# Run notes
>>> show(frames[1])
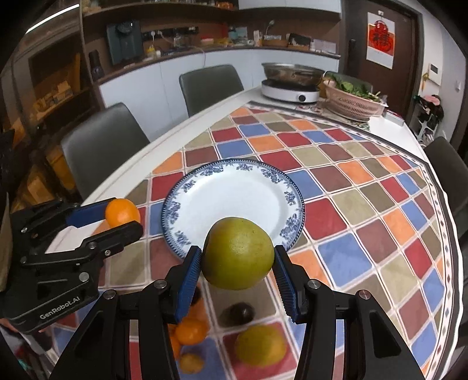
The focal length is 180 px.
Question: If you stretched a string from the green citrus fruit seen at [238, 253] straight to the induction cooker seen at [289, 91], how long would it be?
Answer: About 25.5in.

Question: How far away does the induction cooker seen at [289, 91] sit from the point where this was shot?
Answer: 21.4in, roughly.

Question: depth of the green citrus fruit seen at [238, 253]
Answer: 3.8in.

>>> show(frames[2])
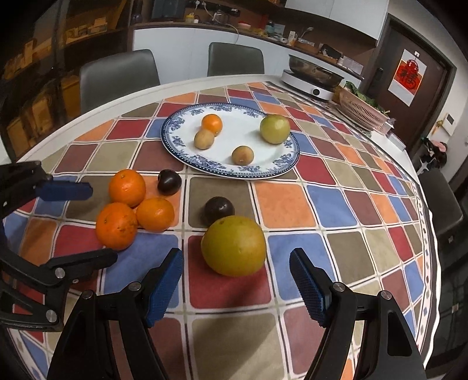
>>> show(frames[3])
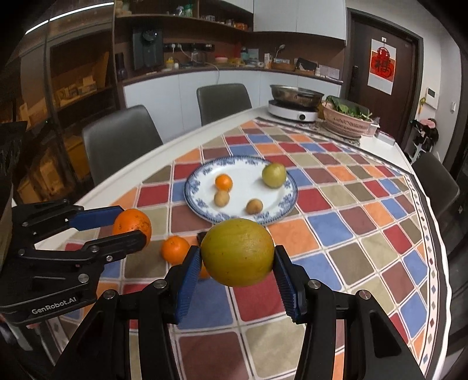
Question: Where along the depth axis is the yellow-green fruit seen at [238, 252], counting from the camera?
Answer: Close to 3.9in.

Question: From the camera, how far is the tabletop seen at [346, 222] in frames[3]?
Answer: The tabletop seen at [346, 222] in frames[3] sits about 11.3in away.

